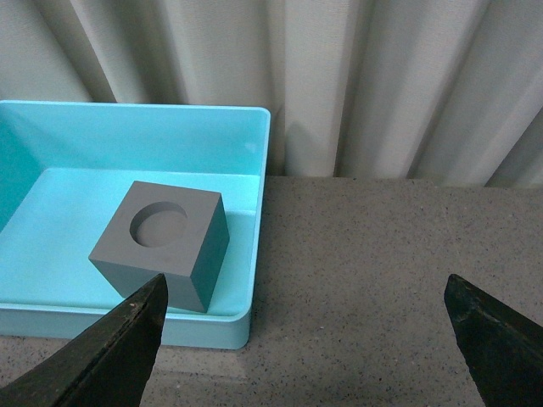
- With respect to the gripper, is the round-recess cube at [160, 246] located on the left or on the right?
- My answer: left.
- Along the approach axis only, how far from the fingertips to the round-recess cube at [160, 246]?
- Roughly 0.162 metres.
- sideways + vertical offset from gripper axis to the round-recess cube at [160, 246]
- You'd move 0.106 metres left and 0.107 metres down.
